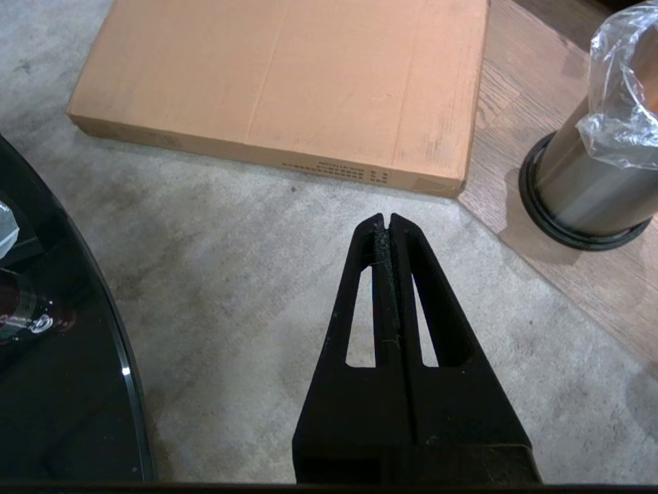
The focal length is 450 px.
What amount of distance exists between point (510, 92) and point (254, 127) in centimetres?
49.9

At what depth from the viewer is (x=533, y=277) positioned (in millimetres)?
736

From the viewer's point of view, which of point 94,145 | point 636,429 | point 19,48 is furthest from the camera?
point 19,48

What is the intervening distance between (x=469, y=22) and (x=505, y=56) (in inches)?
4.69

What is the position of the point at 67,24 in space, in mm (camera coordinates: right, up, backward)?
(-561, 477, -984)

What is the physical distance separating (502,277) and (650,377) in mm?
270

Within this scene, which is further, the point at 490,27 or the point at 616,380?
the point at 490,27

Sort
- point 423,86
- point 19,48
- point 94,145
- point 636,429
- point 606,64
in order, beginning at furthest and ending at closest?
1. point 19,48
2. point 94,145
3. point 423,86
4. point 636,429
5. point 606,64

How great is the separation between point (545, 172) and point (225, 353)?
604 mm

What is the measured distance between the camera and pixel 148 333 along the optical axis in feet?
2.465

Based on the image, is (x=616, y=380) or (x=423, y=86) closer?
(x=616, y=380)

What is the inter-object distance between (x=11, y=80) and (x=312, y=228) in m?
0.713

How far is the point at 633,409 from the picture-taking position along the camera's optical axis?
65.8cm

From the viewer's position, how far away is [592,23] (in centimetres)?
90.2

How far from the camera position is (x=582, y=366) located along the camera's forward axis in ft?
2.245

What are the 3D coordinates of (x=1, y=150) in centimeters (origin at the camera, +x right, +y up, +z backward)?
(-25.9, 7.6, -36.2)

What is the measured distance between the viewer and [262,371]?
2.350 feet

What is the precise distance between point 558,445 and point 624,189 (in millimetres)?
385

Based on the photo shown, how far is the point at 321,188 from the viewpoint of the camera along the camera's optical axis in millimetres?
814

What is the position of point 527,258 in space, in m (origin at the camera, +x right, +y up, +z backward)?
(0.337, -0.020, -0.747)

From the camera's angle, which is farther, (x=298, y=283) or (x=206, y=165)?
(x=206, y=165)

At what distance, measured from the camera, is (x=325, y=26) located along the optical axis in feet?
2.739

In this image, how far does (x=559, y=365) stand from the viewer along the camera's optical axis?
0.688 meters
